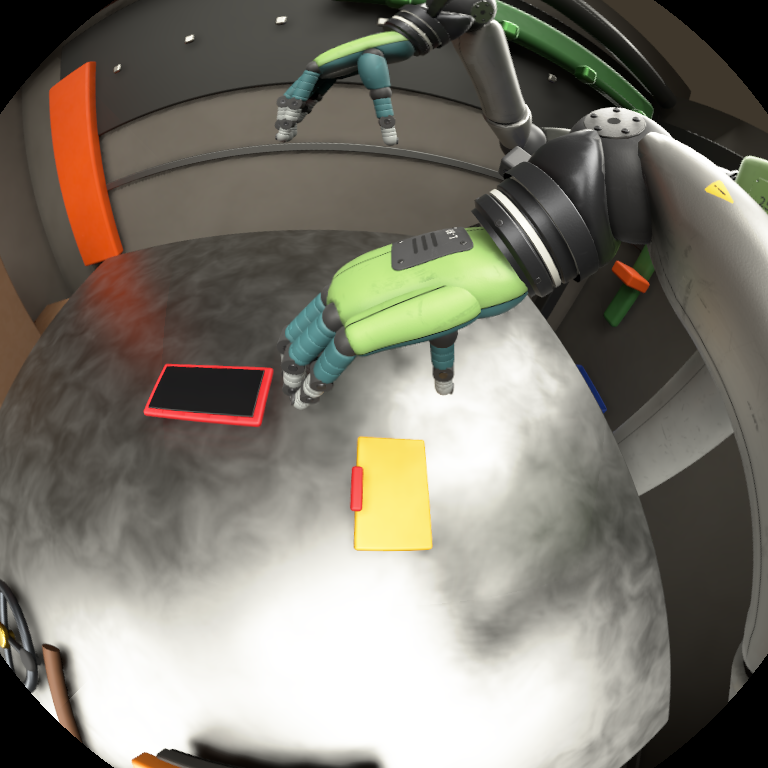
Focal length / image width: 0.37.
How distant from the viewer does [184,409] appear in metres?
0.238

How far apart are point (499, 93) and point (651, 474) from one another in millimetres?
633

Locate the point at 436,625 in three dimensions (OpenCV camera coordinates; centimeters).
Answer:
(4.2, 19.1, 16.4)

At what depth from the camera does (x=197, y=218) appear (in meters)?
0.788

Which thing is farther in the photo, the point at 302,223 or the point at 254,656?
the point at 302,223

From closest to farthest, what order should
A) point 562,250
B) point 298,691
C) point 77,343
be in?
point 562,250
point 298,691
point 77,343

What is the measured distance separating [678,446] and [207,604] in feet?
2.016

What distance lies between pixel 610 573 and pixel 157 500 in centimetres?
46.7

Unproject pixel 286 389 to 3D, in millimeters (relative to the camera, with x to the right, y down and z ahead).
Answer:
(-67, 4, 187)

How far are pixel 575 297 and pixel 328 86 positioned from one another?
5.363 ft

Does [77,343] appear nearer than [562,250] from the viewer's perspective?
No

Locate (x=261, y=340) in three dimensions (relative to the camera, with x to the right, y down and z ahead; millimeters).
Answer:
(-152, -54, 325)

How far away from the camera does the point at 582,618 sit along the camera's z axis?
15.9cm

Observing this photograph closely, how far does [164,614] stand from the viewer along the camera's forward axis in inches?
4.93

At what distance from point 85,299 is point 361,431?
65.8cm

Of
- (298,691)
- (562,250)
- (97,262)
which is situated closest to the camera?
(562,250)

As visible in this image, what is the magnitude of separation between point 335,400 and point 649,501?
1.469m

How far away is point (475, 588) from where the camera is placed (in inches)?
7.31

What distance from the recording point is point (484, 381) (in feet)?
1.095

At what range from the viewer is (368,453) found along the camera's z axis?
0.810ft

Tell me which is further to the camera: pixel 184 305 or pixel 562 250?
pixel 184 305

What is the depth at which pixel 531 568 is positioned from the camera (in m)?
0.197

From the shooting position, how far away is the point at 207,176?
0.673 metres
